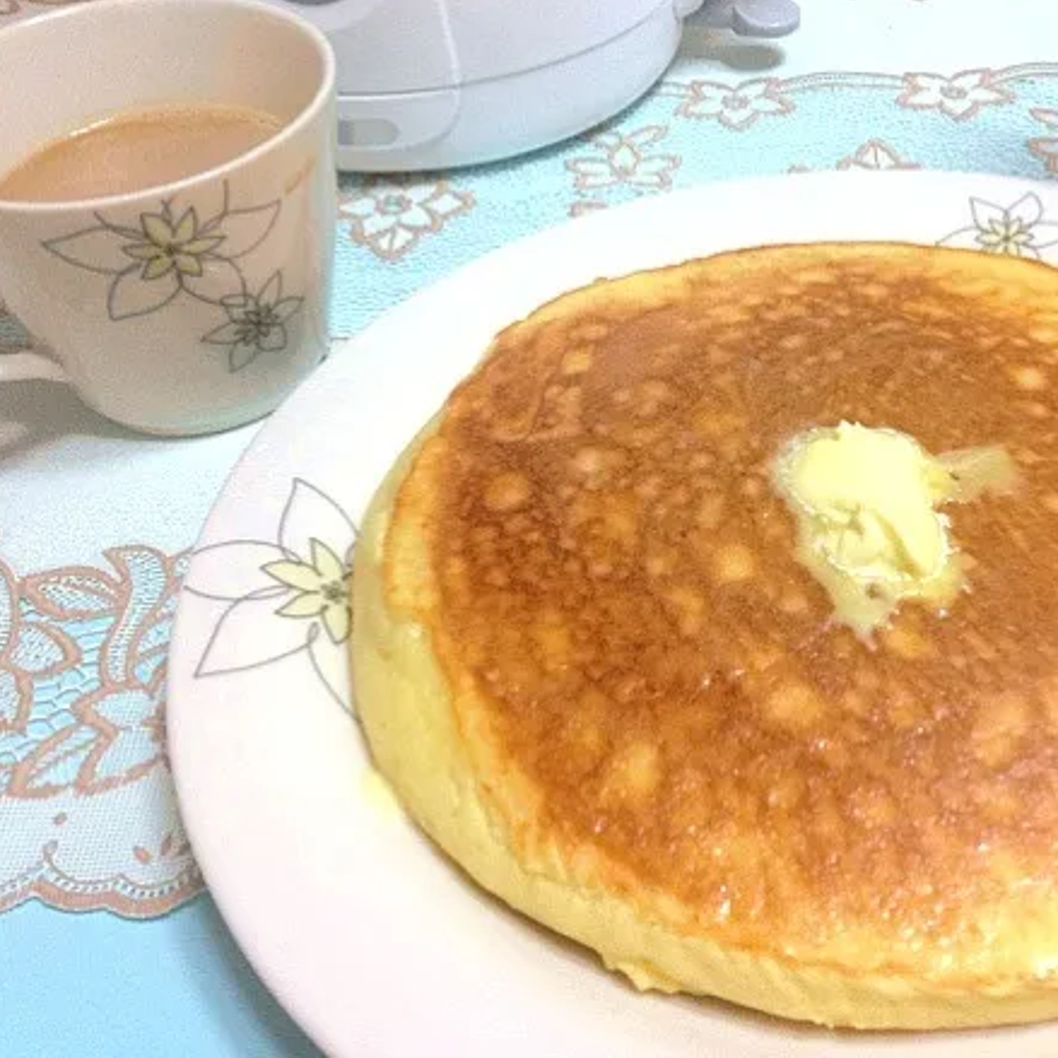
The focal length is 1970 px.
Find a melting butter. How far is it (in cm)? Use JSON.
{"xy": [880, 516], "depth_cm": 34.8}
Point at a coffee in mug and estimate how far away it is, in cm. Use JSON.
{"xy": [136, 153], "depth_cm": 44.2}
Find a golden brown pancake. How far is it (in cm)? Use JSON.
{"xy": [962, 726], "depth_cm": 32.6}
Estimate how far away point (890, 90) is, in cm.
56.5
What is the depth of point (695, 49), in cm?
59.1
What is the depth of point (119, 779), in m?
0.368
